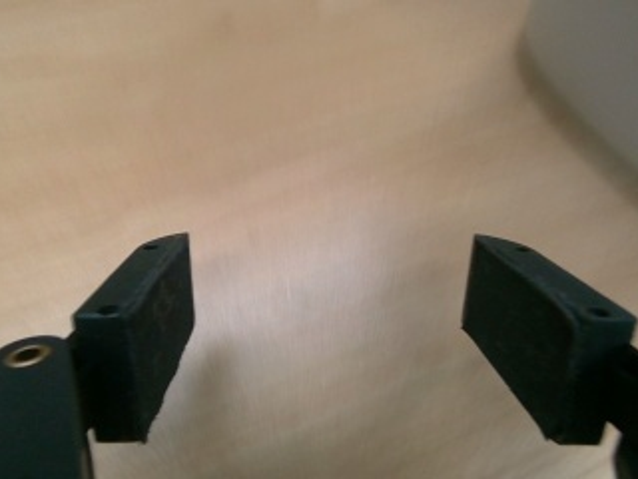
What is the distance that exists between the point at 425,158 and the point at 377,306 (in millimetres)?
59

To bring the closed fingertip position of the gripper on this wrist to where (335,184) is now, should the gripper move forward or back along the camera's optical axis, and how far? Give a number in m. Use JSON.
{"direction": "forward", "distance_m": 0.030}

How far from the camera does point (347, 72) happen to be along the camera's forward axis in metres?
0.175

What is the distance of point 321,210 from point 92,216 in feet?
0.237

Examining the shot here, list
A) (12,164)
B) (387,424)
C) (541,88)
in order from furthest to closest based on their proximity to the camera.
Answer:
1. (541,88)
2. (12,164)
3. (387,424)

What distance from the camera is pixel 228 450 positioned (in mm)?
100

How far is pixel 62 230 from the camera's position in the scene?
0.128 m

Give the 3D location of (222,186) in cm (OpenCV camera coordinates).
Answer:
(-3.2, -1.7, 14.1)

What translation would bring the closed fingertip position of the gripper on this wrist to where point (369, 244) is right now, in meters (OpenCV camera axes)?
(0.014, -0.006, 0.019)

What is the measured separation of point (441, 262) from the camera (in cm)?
13.1

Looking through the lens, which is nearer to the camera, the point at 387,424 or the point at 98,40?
the point at 387,424

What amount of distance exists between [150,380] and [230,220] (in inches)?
2.74

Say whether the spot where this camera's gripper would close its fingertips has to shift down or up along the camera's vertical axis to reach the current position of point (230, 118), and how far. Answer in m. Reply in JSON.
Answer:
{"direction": "up", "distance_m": 0.052}

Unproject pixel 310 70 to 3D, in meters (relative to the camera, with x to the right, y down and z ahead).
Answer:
(-0.004, -0.068, 0.174)

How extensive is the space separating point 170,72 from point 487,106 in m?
0.124

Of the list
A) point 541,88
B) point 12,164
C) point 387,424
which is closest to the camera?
point 387,424

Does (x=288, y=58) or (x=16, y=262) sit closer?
(x=16, y=262)

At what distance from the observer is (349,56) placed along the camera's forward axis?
181mm

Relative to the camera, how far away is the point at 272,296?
12.1cm

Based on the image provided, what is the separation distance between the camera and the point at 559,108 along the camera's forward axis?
0.557 feet

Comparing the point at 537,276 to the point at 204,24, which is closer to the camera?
the point at 537,276

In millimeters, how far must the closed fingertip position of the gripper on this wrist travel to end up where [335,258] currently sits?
16

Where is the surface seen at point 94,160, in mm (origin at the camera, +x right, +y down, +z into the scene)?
(-77, -27, 143)

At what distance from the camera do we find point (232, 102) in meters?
0.162

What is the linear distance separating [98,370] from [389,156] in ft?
0.381

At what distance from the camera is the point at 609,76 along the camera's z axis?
5.80 inches

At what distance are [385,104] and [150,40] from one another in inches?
4.07
